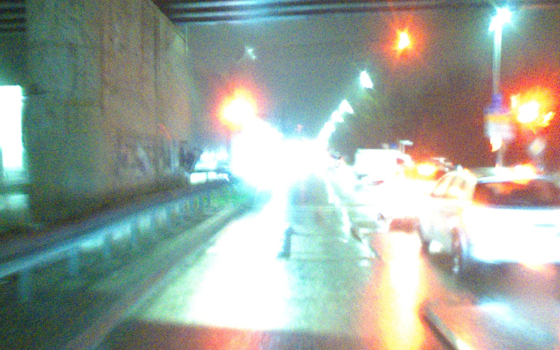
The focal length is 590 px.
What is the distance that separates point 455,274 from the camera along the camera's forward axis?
7995 mm

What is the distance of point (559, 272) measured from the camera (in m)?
7.58

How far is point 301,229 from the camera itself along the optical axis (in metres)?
12.9

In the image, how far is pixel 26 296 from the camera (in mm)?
5829

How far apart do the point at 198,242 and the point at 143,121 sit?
3148mm

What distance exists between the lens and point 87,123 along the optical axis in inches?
370

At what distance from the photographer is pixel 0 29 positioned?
17.9 meters

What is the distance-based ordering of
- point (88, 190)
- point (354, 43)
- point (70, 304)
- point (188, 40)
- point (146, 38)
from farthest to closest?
1. point (354, 43)
2. point (188, 40)
3. point (146, 38)
4. point (88, 190)
5. point (70, 304)

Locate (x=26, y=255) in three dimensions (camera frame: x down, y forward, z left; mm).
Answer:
(644, 5017, 2134)

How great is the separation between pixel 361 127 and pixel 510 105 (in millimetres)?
28933

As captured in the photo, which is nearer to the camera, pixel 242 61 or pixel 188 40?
pixel 188 40

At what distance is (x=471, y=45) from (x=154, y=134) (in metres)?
31.8

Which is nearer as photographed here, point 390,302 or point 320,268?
point 390,302

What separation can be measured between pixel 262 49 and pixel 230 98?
88.5 inches

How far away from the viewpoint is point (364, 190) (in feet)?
116

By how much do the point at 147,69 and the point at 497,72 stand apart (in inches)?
1253

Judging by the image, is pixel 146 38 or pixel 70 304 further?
pixel 146 38

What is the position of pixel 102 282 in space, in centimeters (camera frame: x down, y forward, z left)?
(115, 664, 198)

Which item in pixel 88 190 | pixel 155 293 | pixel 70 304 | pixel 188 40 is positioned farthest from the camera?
pixel 188 40

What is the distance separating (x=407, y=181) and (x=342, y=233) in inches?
91.4

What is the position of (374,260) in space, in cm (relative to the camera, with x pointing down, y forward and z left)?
(127, 921, -147)

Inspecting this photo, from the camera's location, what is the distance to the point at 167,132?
47.3ft

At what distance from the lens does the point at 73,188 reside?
9.31 metres
